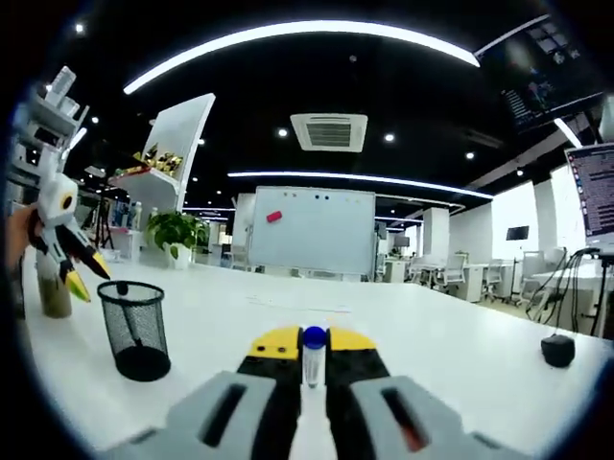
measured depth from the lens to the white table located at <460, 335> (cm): 28.8
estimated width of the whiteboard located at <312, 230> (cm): 58.7
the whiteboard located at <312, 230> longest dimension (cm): 90.7
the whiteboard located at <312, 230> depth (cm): 142.6
